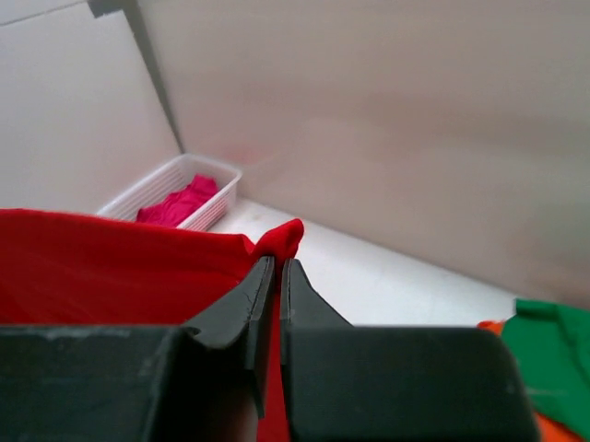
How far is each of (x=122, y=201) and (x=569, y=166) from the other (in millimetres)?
950

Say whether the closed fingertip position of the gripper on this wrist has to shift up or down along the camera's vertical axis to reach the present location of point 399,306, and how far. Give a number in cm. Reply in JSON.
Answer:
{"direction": "down", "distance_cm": 14.8}

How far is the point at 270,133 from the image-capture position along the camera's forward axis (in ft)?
2.696

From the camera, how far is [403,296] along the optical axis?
0.758m

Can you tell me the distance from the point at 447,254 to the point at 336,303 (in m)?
0.264

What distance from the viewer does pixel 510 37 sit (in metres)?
0.476

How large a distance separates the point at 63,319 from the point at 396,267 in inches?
27.37

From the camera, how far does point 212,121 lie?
0.898m

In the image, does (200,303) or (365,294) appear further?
(365,294)

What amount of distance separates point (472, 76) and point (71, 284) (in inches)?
22.39

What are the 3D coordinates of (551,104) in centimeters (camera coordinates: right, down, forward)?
(35.9, -17.1, 49.9)

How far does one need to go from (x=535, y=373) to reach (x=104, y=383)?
65.5cm

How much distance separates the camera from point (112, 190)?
915 mm

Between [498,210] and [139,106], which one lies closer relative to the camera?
[498,210]

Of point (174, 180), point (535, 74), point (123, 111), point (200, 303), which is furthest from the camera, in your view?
point (174, 180)

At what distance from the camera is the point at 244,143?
0.889m

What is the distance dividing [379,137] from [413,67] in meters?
0.145

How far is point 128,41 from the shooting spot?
81.7 cm

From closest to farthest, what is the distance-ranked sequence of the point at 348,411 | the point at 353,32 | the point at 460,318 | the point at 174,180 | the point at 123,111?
the point at 348,411, the point at 353,32, the point at 460,318, the point at 123,111, the point at 174,180

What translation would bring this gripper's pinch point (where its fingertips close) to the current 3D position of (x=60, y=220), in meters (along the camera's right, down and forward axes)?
(-0.129, -0.020, 0.057)

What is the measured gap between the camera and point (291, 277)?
116 mm

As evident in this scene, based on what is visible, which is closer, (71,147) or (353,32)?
(353,32)

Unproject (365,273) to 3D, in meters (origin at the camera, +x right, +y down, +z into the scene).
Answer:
(0.158, 0.105, 0.816)

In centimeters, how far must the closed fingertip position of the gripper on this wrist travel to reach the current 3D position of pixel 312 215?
78.7

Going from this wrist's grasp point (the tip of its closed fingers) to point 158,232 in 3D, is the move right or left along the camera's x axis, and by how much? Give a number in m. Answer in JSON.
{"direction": "left", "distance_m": 0.070}

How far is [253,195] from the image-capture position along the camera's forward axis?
3.333 feet

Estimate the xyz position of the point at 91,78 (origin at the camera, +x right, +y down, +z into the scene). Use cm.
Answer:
(-44.3, -32.2, 77.7)
